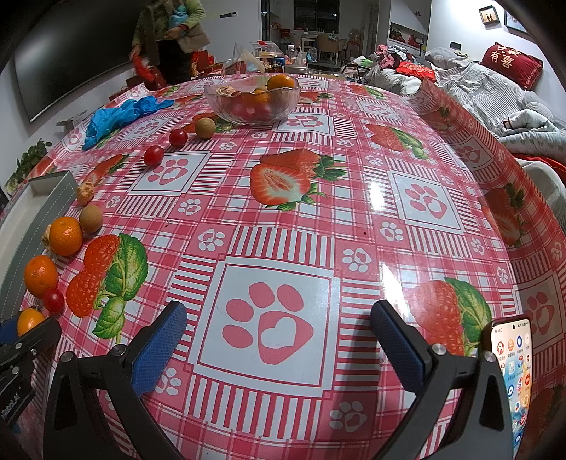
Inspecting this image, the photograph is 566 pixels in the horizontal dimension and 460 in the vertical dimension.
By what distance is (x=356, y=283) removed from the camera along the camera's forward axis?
4.80 inches

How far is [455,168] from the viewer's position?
204 mm

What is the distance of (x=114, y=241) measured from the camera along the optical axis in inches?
5.60

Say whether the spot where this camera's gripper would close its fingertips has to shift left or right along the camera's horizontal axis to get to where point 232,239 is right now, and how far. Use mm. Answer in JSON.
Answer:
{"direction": "left", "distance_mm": 30}

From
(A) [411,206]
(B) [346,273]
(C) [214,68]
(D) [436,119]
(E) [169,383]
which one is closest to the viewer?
(E) [169,383]

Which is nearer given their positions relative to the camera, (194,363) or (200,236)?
(194,363)

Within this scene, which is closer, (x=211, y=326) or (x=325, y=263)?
(x=211, y=326)

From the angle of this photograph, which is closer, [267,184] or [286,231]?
[286,231]

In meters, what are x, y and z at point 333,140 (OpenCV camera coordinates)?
(0.063, -0.114, 0.220)

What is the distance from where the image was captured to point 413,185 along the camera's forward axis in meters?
0.18

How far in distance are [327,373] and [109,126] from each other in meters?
0.49

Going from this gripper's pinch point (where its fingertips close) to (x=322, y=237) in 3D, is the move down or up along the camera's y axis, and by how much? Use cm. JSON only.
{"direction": "up", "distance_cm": 3.9}

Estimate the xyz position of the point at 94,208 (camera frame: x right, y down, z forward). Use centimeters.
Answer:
(-16.1, -2.9, 14.0)

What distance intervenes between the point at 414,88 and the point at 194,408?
6.071 ft

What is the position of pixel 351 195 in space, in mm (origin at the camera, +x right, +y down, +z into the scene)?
(60, -38, 167)

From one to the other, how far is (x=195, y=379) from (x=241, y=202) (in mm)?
125

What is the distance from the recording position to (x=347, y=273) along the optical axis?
126mm

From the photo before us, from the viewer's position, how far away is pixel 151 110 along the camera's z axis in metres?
0.32

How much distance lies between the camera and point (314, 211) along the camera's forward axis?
15.5 centimetres

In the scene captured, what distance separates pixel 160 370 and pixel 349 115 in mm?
354

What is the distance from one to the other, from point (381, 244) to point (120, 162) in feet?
1.01

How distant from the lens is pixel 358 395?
0.08m

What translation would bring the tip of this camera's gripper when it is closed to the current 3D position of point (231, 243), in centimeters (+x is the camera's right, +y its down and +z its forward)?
(-3.1, -3.5, 1.1)

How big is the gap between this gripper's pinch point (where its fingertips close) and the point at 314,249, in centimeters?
3.9

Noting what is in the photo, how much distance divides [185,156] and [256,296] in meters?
0.17

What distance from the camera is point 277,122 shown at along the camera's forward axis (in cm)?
25.0

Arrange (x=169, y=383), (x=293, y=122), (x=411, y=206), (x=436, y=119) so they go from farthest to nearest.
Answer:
1. (x=436, y=119)
2. (x=293, y=122)
3. (x=411, y=206)
4. (x=169, y=383)
